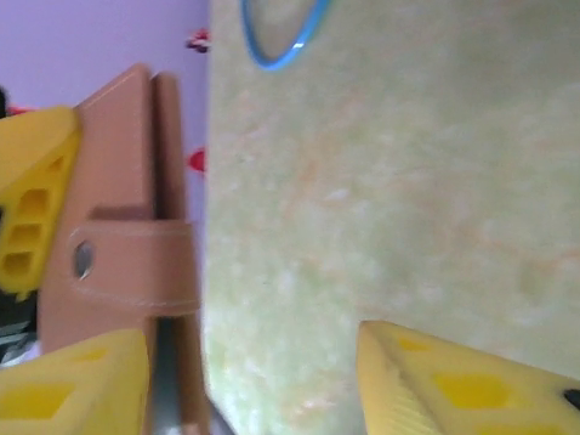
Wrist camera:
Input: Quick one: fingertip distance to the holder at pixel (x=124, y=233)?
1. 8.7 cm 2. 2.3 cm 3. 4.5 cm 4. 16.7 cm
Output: 3
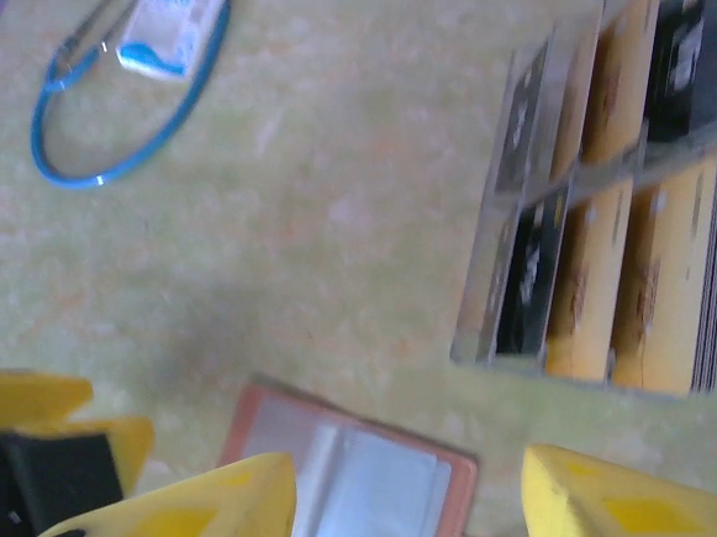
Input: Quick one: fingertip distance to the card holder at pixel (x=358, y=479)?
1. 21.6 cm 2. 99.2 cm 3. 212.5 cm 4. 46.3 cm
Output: 1
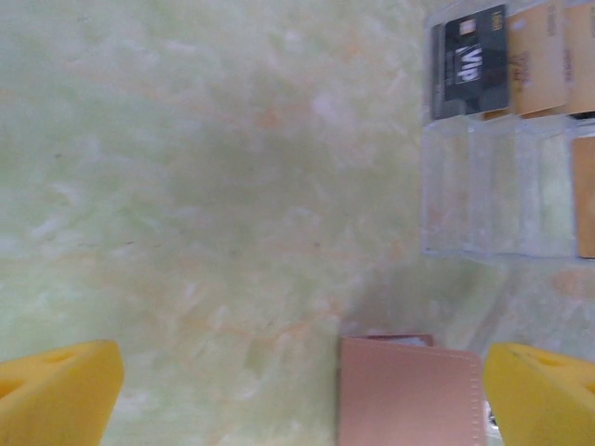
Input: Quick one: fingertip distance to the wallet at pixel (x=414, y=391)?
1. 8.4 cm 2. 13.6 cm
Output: 2
